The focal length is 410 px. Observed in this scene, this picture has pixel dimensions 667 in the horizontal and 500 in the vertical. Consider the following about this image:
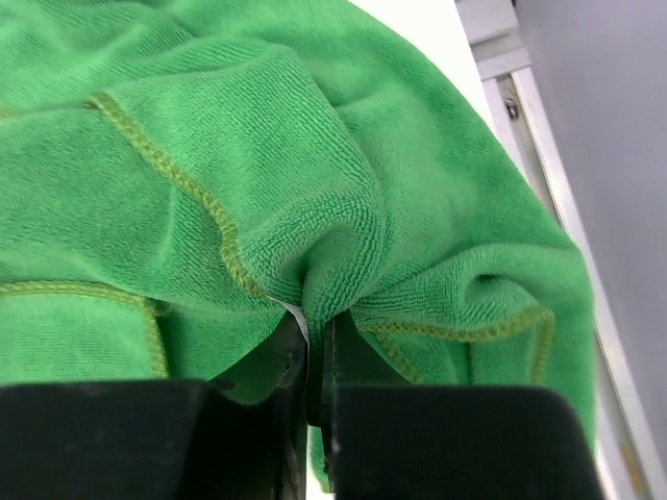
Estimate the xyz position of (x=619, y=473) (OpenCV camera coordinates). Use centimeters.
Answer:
(13.8, 10.8, 19.9)

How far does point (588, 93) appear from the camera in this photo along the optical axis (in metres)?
0.184

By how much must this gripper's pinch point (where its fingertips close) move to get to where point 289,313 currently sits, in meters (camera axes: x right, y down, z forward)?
(-0.009, 0.000, -0.019)

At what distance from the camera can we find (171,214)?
0.131 m

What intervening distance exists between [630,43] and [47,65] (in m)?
0.216

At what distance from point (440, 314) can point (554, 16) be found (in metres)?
0.153

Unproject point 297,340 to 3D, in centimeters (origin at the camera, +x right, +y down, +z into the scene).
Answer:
(-0.9, 2.1, 10.1)

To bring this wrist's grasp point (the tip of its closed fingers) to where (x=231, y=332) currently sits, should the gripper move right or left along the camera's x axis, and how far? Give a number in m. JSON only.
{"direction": "left", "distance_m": 0.031}

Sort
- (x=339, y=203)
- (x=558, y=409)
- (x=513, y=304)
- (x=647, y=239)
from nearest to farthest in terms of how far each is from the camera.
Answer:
(x=558, y=409)
(x=339, y=203)
(x=513, y=304)
(x=647, y=239)

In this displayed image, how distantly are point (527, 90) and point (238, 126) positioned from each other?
147 mm

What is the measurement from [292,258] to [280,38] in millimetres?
88

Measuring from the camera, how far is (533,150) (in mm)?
200

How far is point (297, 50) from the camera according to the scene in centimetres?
15.2

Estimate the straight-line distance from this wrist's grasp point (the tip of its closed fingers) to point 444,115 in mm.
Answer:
88

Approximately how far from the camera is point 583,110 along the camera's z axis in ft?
0.623

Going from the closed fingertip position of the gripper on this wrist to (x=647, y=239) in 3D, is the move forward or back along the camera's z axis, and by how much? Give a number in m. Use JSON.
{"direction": "forward", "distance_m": 0.031}

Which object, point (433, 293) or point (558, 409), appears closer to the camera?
point (558, 409)

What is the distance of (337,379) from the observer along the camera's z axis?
7.6 centimetres

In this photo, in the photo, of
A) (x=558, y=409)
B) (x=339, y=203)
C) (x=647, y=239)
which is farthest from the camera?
(x=647, y=239)

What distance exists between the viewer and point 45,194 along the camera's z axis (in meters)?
0.129

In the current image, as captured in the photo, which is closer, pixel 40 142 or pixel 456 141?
pixel 40 142

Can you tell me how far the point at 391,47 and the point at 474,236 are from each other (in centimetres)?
8.0

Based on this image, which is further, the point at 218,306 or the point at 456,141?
the point at 456,141

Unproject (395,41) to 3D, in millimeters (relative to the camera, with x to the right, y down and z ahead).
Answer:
(23, -83, 159)

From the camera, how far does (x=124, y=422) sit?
0.032 meters

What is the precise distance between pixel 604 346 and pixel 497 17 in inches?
6.54

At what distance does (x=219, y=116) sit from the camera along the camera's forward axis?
0.127 meters
